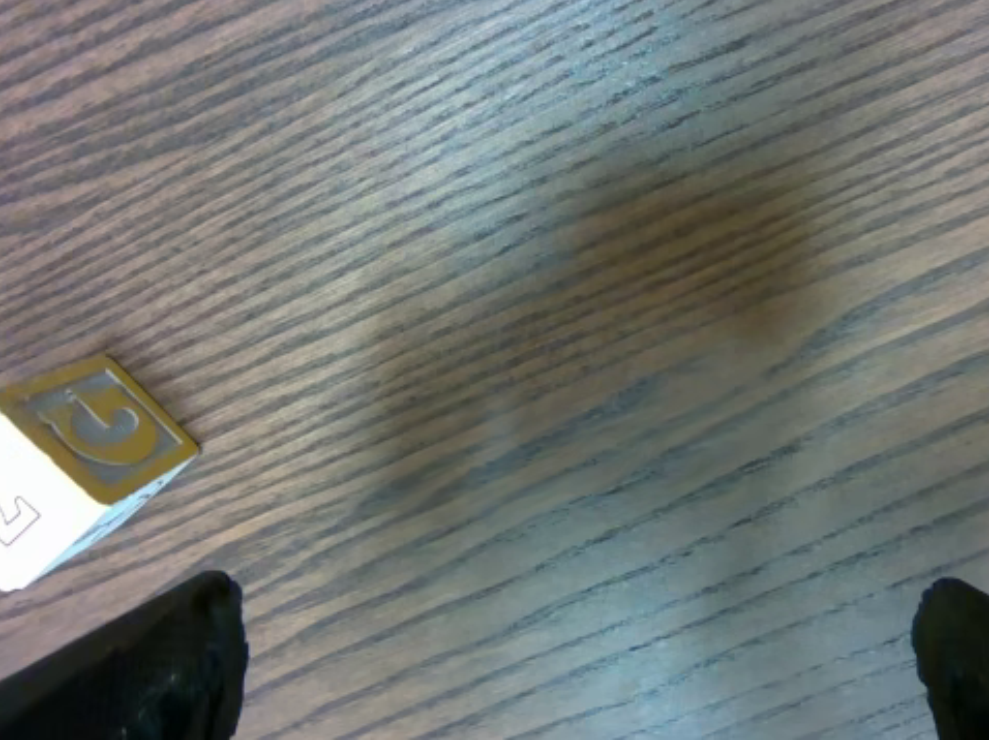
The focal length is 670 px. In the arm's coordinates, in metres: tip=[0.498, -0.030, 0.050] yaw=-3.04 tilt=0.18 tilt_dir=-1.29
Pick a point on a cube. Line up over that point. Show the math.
Cube: at (61, 451)
Going straight down, the gripper lands at: (605, 462)
Offset right in the image ≈ -0.100 m
Offset up in the image ≈ 0.011 m
Image right, in the arm's axes = (cos(yaw), sin(yaw)) = (cos(-3.04), sin(-3.04)) = (-0.995, -0.101)
Image up, in the arm's axes = (-sin(yaw), cos(yaw)) = (0.101, -0.995)
Move = offset right × image right + offset up × image up = -0.100 × (-0.995, -0.101) + 0.011 × (0.101, -0.995) = (0.101, -0.001) m
New position = tip + move = (0.498, -0.030) + (0.101, -0.001) = (0.599, -0.031) m
Distance to move = √(0.101² + (-0.001)²) = 0.101 m
Lined up before the move (within 0.02 m)? 0.101 ≥ 0.02, so no
